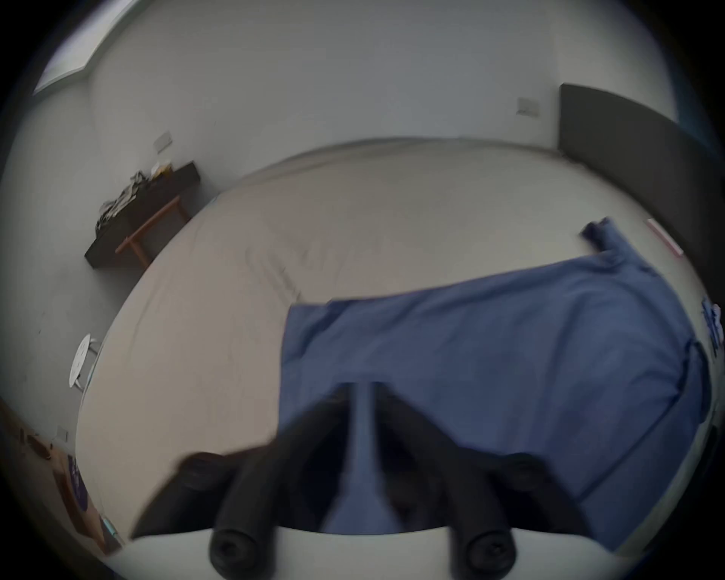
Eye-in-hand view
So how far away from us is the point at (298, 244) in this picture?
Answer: 0.340 metres.
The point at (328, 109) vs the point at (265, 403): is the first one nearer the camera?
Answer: No
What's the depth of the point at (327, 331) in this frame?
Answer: 0.214 metres, roughly.
